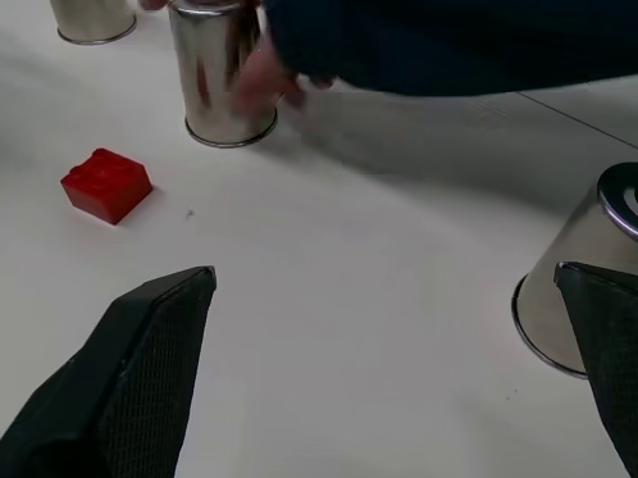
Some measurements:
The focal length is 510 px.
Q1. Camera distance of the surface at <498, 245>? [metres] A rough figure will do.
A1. Roughly 0.26m

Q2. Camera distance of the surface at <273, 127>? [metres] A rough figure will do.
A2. Roughly 0.32m

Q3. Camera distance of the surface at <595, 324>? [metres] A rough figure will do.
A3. Roughly 0.09m

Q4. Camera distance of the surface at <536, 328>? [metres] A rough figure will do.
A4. Roughly 0.22m

